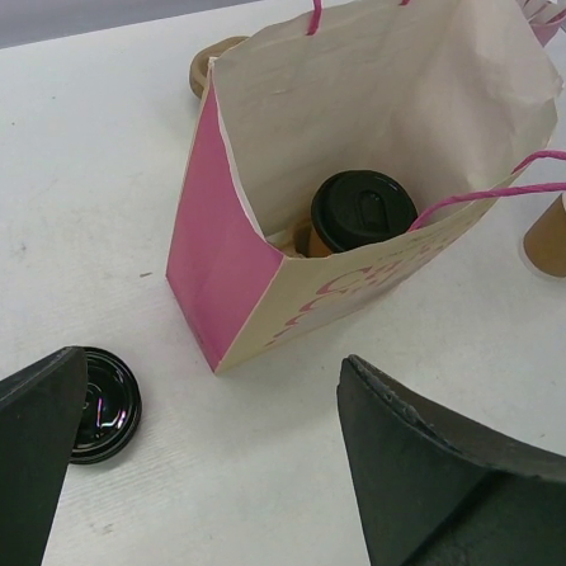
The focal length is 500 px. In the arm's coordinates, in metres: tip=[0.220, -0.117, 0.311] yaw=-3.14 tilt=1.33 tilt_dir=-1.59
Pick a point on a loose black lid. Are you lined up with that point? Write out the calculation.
Loose black lid: pixel (99, 404)
Where the gripper would land if it went straight down: (185, 478)
Error right in the picture ≈ -0.072 m
Error up in the picture ≈ 0.050 m
Picture right, in the arm's axes = (cos(yaw), sin(yaw)) = (cos(-3.14), sin(-3.14)) = (-1.000, -0.002)
Picture up, in the arm's axes = (-sin(yaw), cos(yaw)) = (0.002, -1.000)
Move = error right * picture right + error up * picture up = -0.072 * (-1.000, -0.002) + 0.050 * (0.002, -1.000) = (0.072, -0.050) m
Goal = tip + move = (0.220, -0.117) + (0.072, -0.050) = (0.292, -0.167) m
Distance to move = sqrt(0.072^2 + (-0.050)^2) = 0.088 m
Lined up (within 0.02 m)? 0.088 >= 0.02, so no
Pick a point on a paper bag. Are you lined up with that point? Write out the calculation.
Paper bag: pixel (383, 108)
Where the gripper would land if it went straight down: (185, 478)
Error right in the picture ≈ 0.136 m
Error up in the picture ≈ 0.258 m
Picture right, in the arm's axes = (cos(yaw), sin(yaw)) = (cos(-3.14), sin(-3.14)) = (-1.000, -0.002)
Picture up, in the arm's axes = (-sin(yaw), cos(yaw)) = (0.002, -1.000)
Move = error right * picture right + error up * picture up = 0.136 * (-1.000, -0.002) + 0.258 * (0.002, -1.000) = (-0.135, -0.258) m
Goal = tip + move = (0.220, -0.117) + (-0.135, -0.258) = (0.085, -0.375) m
Distance to move = sqrt((-0.135)^2 + (-0.258)^2) = 0.291 m
Lined up (within 0.02 m)? 0.291 >= 0.02, so no
